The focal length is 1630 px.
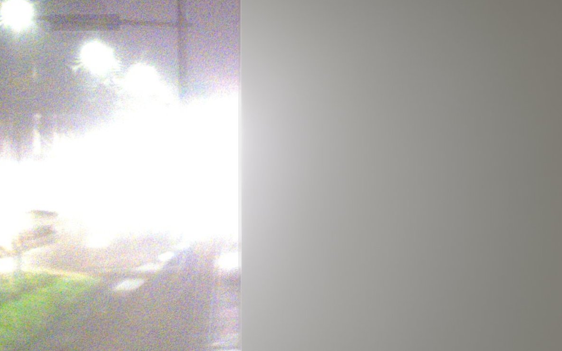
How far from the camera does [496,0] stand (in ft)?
181

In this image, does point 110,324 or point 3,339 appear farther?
point 110,324

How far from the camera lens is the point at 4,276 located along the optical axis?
1628cm

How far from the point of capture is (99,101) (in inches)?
1658

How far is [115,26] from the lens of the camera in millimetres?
45744

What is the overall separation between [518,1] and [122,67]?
810 inches

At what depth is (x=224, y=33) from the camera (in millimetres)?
42059

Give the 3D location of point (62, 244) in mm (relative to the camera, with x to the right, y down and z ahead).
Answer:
(-2293, 722, 17094)

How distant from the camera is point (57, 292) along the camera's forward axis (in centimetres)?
1619

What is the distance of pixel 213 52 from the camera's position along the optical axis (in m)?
42.2

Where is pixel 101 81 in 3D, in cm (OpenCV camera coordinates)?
(-460, -239, 4200)

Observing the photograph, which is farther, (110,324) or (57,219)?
(57,219)

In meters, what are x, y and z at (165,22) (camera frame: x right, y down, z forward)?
(-3.21, -4.25, 45.49)

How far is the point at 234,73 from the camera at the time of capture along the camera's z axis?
42287 mm

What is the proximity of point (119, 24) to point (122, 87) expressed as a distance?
408cm

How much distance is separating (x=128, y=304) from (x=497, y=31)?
135 feet

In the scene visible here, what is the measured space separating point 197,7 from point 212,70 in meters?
3.98

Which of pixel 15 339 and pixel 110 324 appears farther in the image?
pixel 110 324

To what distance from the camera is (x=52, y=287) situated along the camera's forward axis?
16957 mm

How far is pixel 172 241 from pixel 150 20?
6999 millimetres

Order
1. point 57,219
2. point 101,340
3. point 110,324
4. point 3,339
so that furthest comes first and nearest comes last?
point 57,219 > point 110,324 > point 101,340 > point 3,339

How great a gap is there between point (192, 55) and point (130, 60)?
1595 millimetres

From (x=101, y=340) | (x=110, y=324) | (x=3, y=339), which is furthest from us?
(x=110, y=324)
